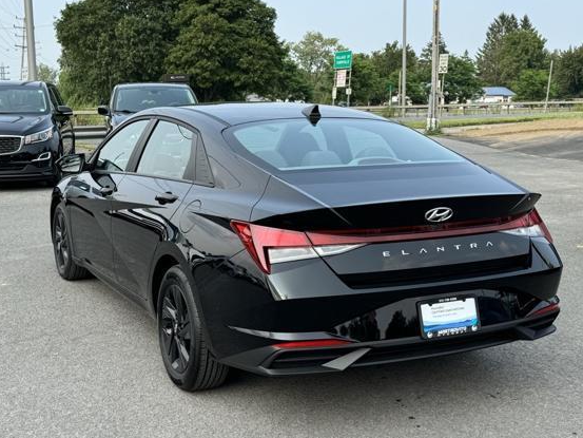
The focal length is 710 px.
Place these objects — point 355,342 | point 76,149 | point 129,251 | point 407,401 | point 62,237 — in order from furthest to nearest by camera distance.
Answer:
point 76,149 > point 62,237 > point 129,251 > point 407,401 > point 355,342

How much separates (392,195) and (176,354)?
152cm

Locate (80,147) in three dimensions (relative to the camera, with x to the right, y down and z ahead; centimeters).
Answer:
(-570, -194, 1914)

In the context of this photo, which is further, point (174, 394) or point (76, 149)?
point (76, 149)

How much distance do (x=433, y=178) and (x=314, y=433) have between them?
1.37 metres

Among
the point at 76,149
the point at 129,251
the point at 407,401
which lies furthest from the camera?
the point at 76,149

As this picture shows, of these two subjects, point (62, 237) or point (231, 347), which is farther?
point (62, 237)

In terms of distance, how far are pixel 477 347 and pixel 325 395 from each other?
861 mm

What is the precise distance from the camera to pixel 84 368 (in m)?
4.16

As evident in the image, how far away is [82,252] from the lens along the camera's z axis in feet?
18.2

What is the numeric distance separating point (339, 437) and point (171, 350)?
3.71ft

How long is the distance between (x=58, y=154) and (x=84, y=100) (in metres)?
47.9

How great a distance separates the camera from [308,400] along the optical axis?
3724 mm

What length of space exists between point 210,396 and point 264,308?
0.89 m

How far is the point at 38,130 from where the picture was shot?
11667 mm

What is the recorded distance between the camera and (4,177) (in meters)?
11.4

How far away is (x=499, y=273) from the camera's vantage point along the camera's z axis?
3.41 meters

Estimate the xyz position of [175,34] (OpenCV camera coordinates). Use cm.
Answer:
(-902, -1434, 5501)

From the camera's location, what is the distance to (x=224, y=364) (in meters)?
3.58

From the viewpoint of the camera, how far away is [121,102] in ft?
49.5

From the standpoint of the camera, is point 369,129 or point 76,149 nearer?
point 369,129

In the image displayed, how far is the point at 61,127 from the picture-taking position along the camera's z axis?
12.8 meters

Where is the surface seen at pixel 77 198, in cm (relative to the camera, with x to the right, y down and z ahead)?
(-168, -16, 556)
